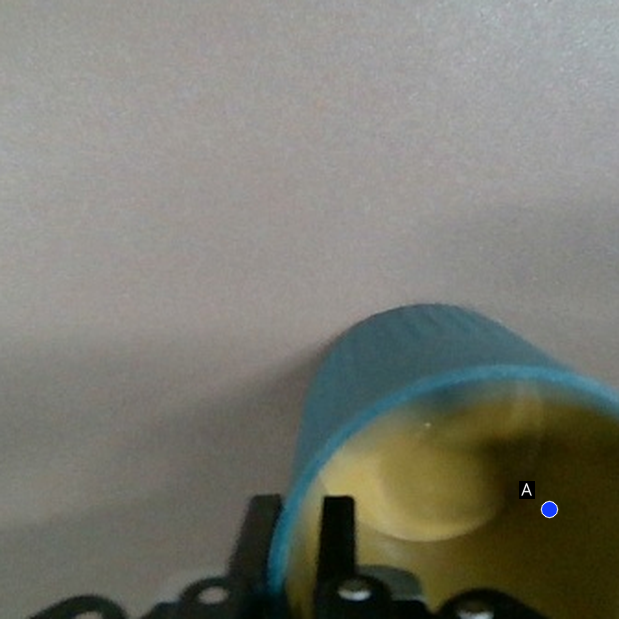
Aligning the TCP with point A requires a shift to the right.
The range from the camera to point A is 0.193 m.
